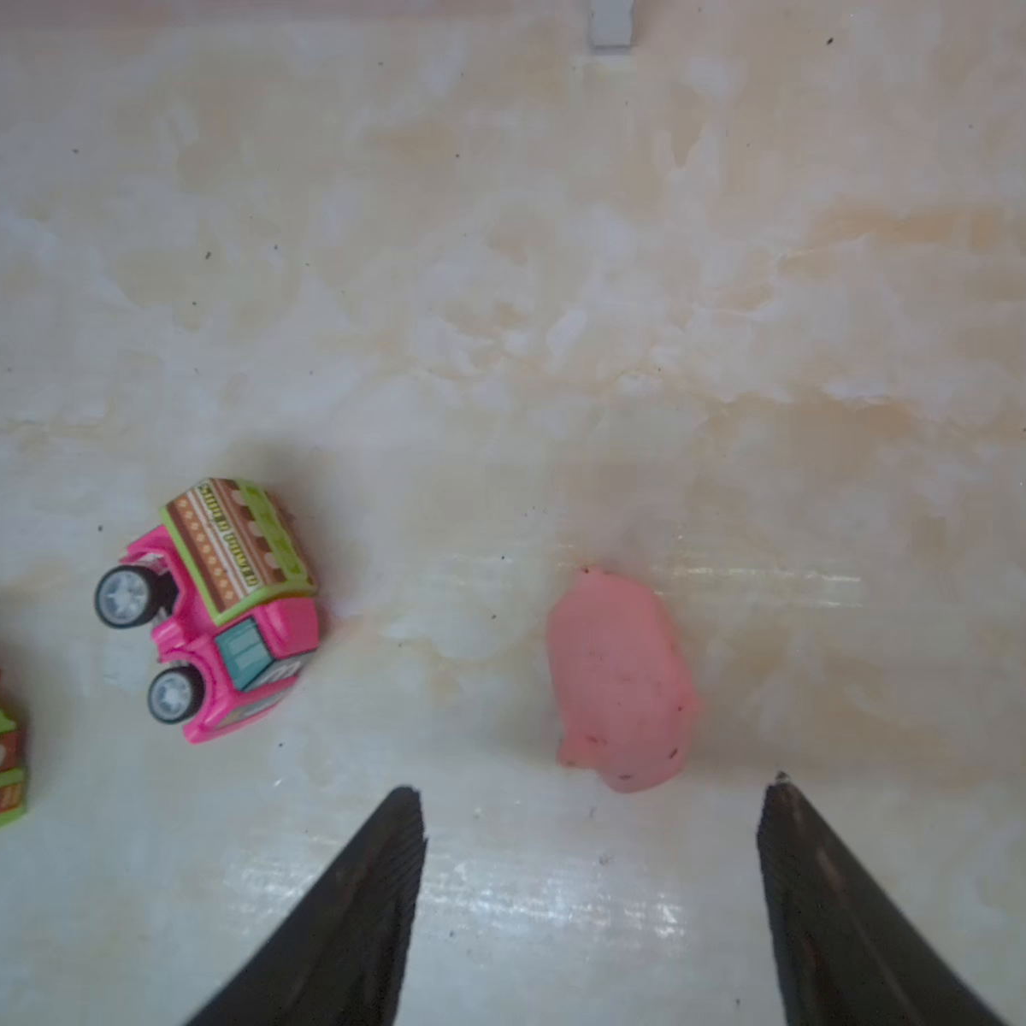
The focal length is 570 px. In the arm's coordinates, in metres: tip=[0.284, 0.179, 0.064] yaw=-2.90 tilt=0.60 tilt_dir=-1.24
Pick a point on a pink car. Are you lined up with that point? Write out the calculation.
Pink car: pixel (215, 574)
Where the gripper would land, going straight down: (592, 755)
Gap right in the image ≈ -0.084 m
Gap up in the image ≈ 0.037 m
Image right, in the arm's axes = (cos(yaw), sin(yaw)) = (cos(-2.90), sin(-2.90)) = (-0.971, -0.239)
Image up, in the arm's axes = (-sin(yaw), cos(yaw)) = (0.239, -0.971)
Move = gap right * image right + gap up * image up = -0.084 * (-0.971, -0.239) + 0.037 * (0.239, -0.971) = (0.090, -0.016) m
New position = tip + move = (0.284, 0.179) + (0.090, -0.016) = (0.374, 0.163) m
Distance to move = sqrt(0.090^2 + (-0.016)^2) = 0.091 m
Lined up (within 0.02 m)? 0.091 >= 0.02, so no
